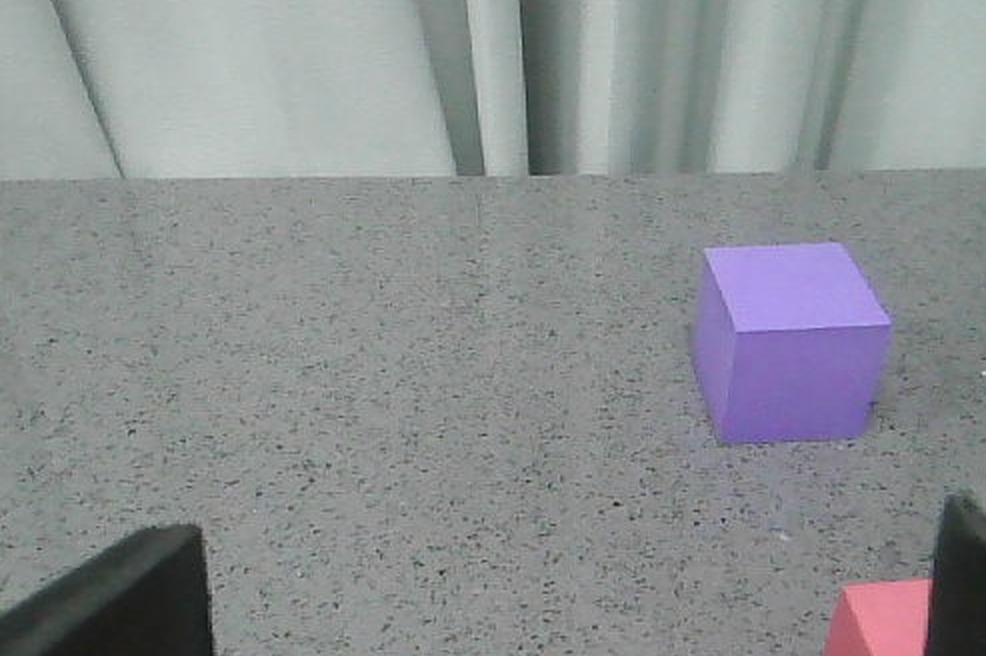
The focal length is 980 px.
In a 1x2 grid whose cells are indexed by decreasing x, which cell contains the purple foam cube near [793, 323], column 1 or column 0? Column 0
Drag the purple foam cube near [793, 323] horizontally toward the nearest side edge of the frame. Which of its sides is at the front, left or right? Right
